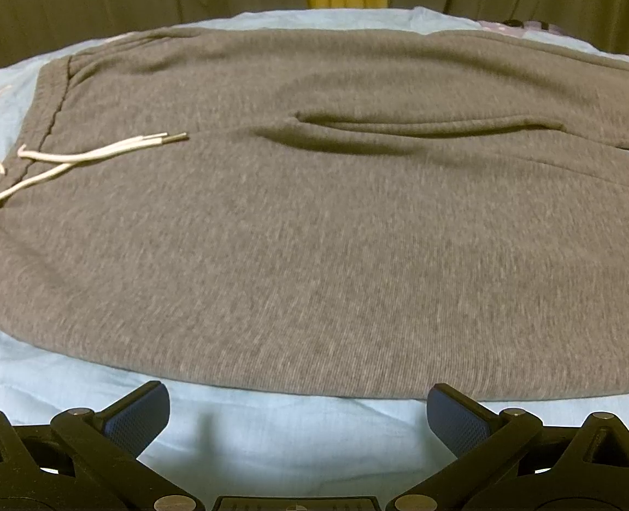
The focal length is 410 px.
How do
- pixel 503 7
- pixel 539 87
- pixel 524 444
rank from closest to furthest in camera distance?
1. pixel 524 444
2. pixel 539 87
3. pixel 503 7

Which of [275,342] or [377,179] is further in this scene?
[377,179]

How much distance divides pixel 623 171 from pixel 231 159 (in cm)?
32.5

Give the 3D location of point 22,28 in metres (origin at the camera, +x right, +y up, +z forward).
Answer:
(-1.013, 0.845, 1.011)

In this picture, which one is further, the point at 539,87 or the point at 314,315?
the point at 539,87

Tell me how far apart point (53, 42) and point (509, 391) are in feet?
5.25

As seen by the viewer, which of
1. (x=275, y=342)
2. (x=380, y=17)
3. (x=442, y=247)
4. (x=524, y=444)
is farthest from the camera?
(x=380, y=17)

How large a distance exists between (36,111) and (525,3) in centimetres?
133.7

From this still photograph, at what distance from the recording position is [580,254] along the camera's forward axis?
250mm

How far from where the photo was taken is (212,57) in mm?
391

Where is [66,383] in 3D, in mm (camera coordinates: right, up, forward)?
(-144, -72, 198)

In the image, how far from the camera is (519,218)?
0.26 metres

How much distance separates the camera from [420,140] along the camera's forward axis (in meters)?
0.30

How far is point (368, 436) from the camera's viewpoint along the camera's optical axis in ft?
0.58

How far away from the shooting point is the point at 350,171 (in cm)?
28.7

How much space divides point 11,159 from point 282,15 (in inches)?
16.47

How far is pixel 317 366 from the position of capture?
200mm

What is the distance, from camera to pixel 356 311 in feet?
0.73

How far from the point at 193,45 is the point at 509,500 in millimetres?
472

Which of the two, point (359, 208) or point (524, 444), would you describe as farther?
point (359, 208)

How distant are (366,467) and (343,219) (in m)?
0.15

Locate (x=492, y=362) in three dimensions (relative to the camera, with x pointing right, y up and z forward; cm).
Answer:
(9.9, -5.7, 20.7)

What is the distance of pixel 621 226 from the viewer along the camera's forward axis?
0.841 ft
